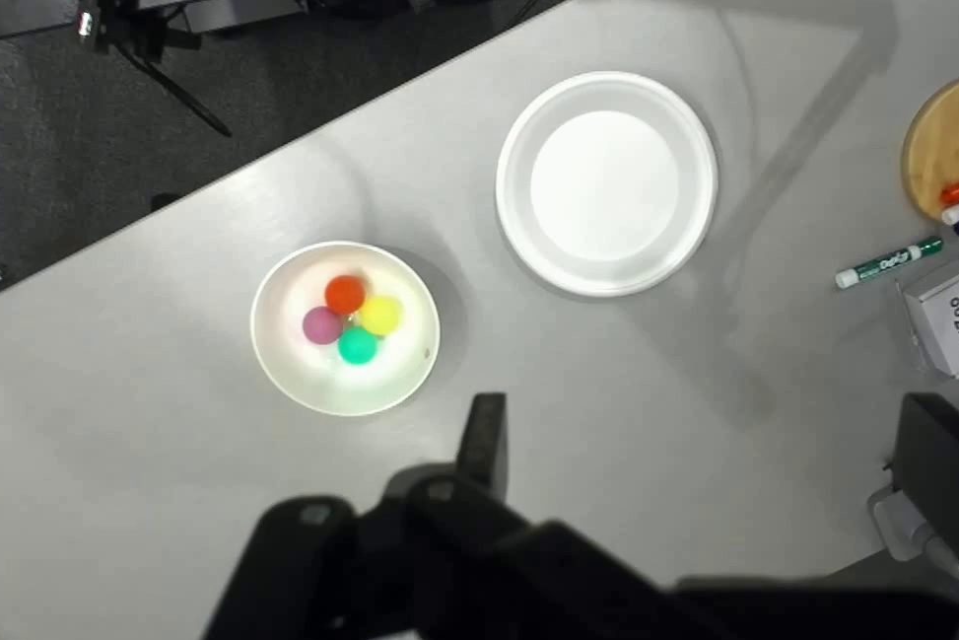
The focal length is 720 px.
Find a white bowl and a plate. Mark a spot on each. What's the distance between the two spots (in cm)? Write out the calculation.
White bowl: at (339, 388), depth ≈ 76.0 cm
Plate: at (606, 177), depth ≈ 74.0 cm
Gap across the image ≈ 35.4 cm
Depth gap = 76.0 - 74.0 = 2.0 cm
Straight-line distance = sqrt(gap across the image^2 + depth gap^2) = sqrt(35.4^2 + 2.0^2) = 35.5 cm
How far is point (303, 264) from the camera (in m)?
0.706
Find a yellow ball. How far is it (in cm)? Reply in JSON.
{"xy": [382, 309], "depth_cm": 72.2}
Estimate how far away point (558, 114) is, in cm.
71.1
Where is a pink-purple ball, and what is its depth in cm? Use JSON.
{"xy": [321, 323], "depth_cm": 72.0}
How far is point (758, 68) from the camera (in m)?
0.726
